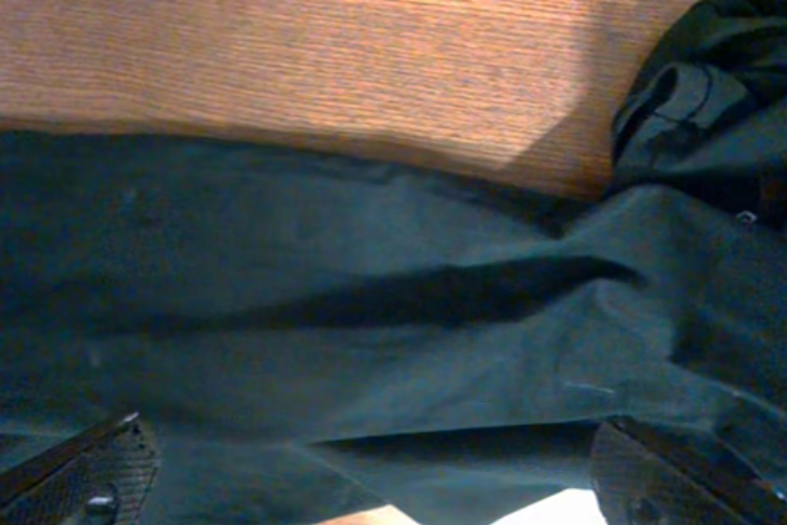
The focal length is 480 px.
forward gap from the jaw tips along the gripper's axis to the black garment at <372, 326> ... 7 inches
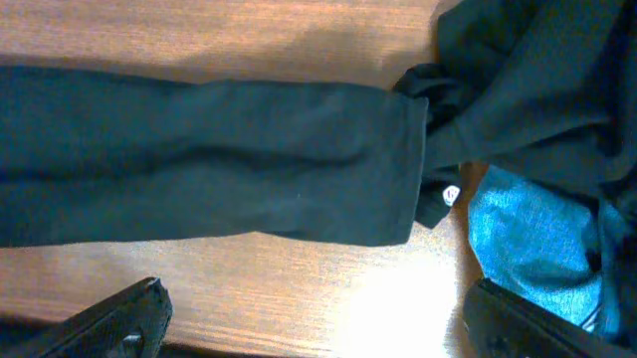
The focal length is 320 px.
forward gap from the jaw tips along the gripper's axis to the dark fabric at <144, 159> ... 7 inches
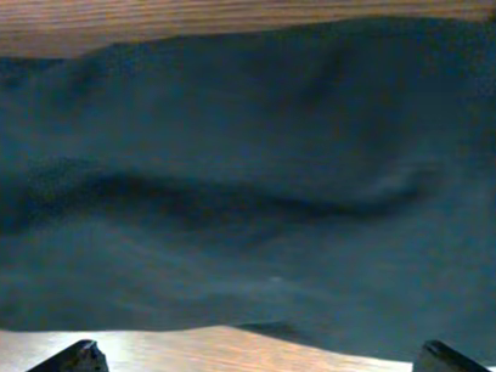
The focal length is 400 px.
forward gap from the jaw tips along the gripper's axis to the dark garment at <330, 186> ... 2 inches
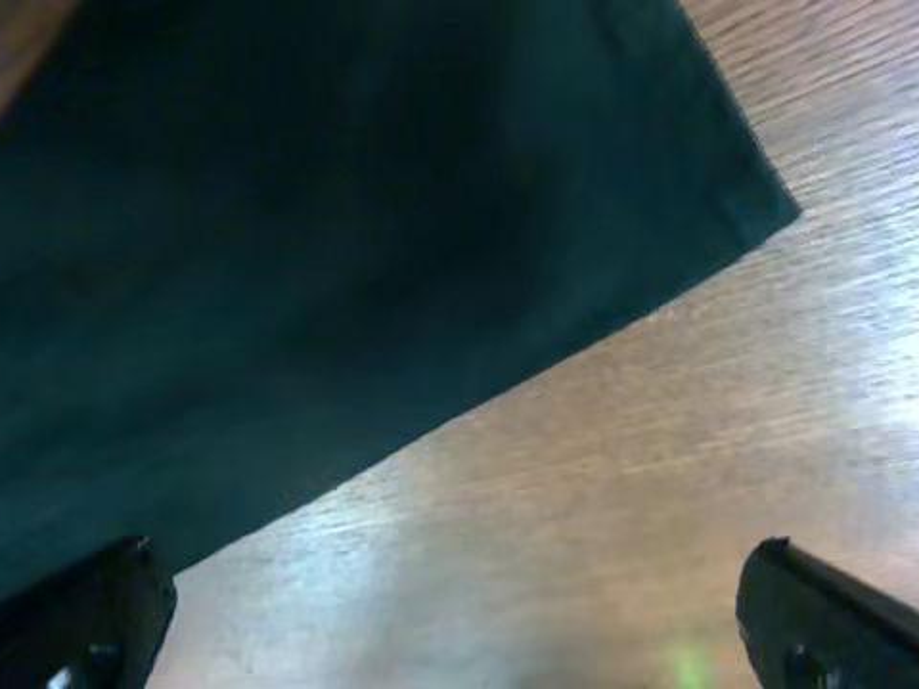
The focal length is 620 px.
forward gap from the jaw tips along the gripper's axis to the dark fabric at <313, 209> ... 4 inches
